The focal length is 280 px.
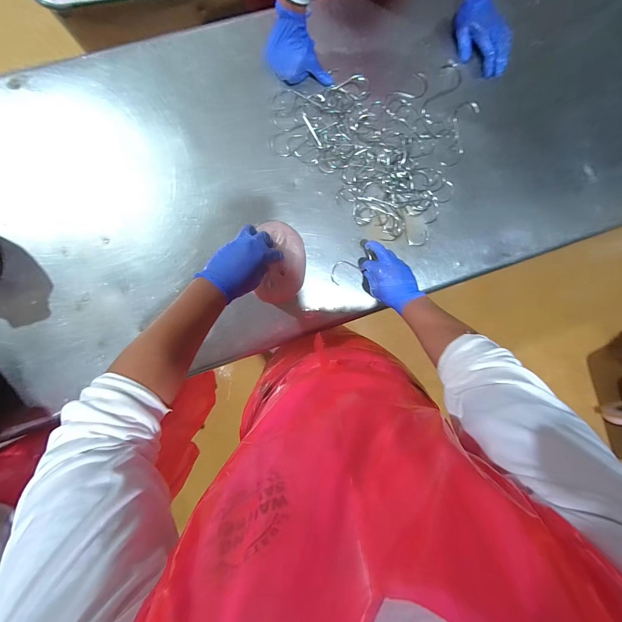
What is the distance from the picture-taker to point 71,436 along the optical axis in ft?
0.879

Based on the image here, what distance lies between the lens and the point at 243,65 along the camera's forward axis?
612 mm

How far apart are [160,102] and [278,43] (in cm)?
27.4

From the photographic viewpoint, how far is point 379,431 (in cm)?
28.0

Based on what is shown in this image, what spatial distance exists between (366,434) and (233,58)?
778mm

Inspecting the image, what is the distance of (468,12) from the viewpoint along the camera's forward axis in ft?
2.026

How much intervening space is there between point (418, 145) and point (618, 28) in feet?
1.870

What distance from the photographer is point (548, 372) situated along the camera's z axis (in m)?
1.529

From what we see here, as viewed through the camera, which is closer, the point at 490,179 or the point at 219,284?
the point at 219,284

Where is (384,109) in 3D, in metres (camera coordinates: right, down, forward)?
(0.168, -0.462, 0.647)

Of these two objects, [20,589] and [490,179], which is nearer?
[20,589]

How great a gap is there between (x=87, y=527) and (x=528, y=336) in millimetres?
1916

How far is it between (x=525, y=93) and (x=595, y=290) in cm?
149.3

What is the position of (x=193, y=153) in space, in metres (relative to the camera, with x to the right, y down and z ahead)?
(-0.256, -0.345, 0.619)

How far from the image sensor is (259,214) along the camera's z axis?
0.634 metres

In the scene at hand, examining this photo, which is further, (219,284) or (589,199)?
(589,199)

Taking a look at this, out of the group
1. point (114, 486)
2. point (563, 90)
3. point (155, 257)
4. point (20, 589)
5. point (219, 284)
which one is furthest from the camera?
point (563, 90)

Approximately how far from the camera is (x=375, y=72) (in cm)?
64.4

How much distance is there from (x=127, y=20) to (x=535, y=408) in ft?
3.820

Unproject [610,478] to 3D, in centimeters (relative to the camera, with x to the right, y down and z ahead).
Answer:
(22.2, 12.4, 20.7)

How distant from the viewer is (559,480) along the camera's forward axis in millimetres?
213

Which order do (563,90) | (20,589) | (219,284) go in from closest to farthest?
(20,589) → (219,284) → (563,90)

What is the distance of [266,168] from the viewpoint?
2.069 ft
